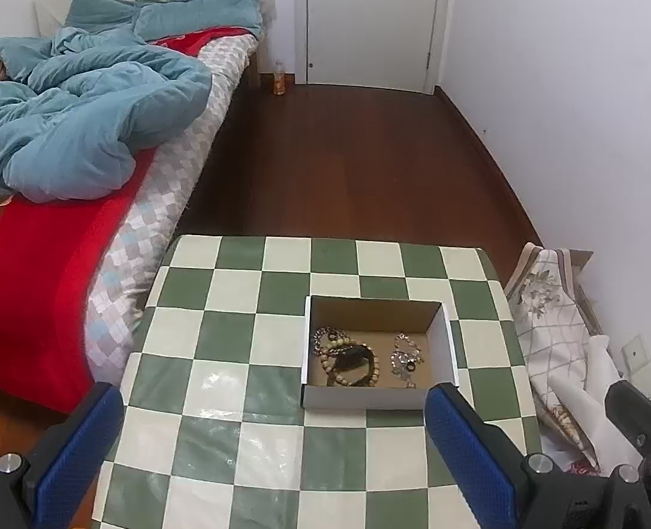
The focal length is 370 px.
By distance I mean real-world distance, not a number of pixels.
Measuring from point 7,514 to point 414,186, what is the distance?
160.2 centimetres

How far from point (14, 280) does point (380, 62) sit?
7.631 feet

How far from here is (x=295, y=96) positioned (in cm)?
208.0

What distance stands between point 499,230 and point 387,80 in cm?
138.6

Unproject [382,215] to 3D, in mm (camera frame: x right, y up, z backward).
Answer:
(218, 187, -1382)

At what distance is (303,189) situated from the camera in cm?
145.0

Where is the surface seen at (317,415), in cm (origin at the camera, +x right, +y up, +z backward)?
(-0.6, -18.3, -42.2)

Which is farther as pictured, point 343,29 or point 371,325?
point 343,29

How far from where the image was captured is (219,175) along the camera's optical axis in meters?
1.48

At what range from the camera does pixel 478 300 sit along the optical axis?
563 millimetres

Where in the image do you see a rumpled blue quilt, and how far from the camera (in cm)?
(59, 127), 51.4 cm

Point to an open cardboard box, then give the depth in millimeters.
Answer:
(380,310), 474 millimeters

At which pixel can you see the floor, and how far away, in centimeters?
[359,158], 163.9 centimeters

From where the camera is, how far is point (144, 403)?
40.2 centimetres

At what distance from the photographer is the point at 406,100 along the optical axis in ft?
7.14

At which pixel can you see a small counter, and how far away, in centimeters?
(269,469), 37.0 centimeters

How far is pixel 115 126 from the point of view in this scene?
513mm

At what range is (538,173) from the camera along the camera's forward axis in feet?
4.08

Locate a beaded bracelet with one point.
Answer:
(346, 364)

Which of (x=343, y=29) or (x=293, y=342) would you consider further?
(x=343, y=29)

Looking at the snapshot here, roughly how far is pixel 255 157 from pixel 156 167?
915mm

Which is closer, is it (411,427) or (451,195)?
(411,427)

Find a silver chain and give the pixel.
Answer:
(407, 359)
